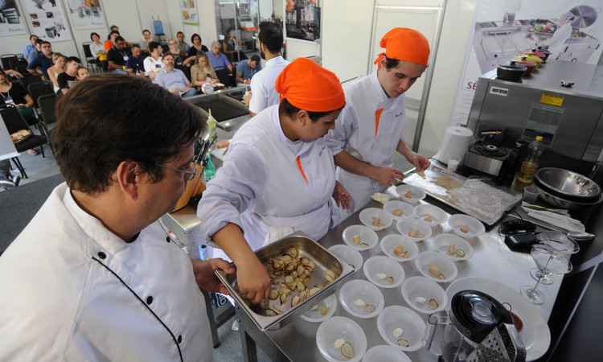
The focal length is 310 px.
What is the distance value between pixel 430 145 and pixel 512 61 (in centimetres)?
205

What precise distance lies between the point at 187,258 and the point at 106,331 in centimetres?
35

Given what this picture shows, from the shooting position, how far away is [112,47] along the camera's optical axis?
7102 mm

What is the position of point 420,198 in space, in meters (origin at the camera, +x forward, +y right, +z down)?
(1.71, 0.65, 0.09)

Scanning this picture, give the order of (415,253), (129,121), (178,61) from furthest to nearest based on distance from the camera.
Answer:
(178,61)
(415,253)
(129,121)

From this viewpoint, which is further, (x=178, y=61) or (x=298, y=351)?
(x=178, y=61)

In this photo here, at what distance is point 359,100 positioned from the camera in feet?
6.08

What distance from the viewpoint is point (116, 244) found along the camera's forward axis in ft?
2.42

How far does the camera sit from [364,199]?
204cm

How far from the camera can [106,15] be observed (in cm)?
825

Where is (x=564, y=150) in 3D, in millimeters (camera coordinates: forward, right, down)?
(1817, 1523, -179)

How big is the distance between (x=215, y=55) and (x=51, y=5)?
14.8 feet

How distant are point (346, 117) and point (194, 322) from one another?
1.34 meters

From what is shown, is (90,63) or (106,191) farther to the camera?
(90,63)

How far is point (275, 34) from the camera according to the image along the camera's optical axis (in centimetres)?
290

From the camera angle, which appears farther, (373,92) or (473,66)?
(473,66)

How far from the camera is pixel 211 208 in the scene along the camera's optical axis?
44.7 inches

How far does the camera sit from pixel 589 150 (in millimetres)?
1744

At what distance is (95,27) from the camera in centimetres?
820

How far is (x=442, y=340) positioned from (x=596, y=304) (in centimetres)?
50

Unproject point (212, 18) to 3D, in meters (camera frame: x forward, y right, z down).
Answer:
(8.08, -2.28, -4.16)

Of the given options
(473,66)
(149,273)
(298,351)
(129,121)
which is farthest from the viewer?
(473,66)

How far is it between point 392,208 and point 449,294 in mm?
557
